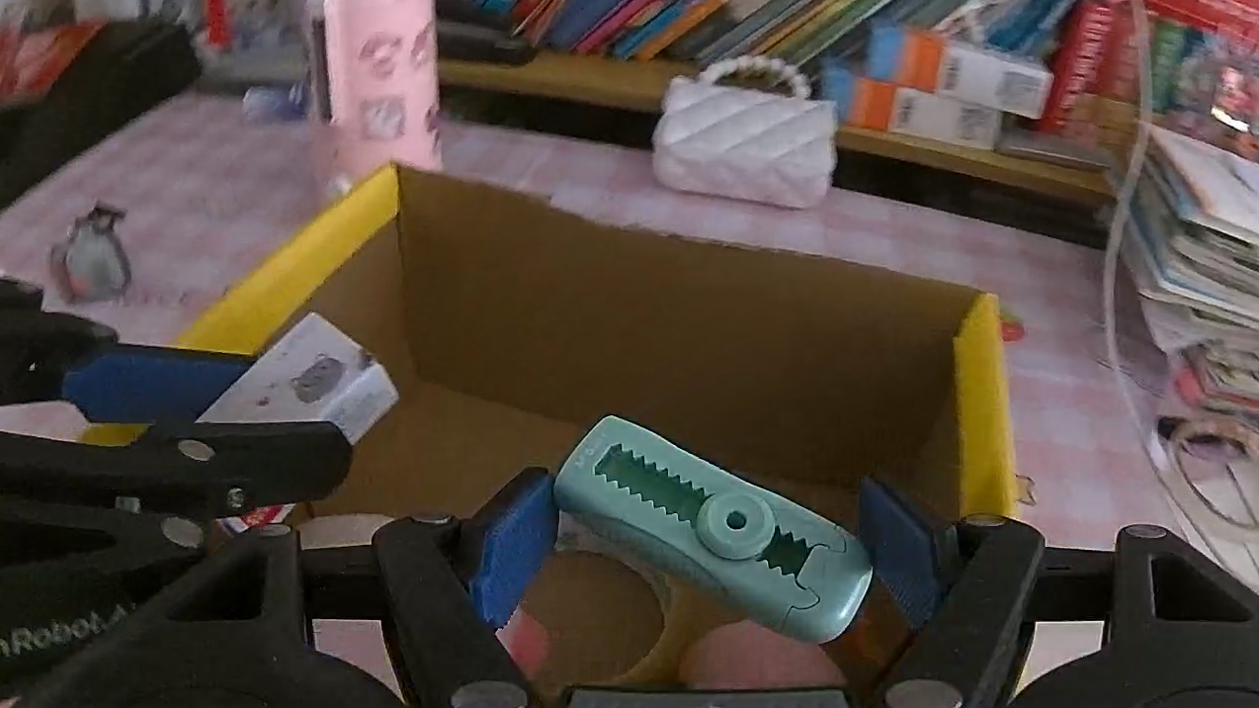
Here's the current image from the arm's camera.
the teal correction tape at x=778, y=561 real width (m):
0.022
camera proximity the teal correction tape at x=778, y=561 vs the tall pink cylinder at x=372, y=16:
teal correction tape
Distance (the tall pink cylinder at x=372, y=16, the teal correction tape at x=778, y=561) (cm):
36.0
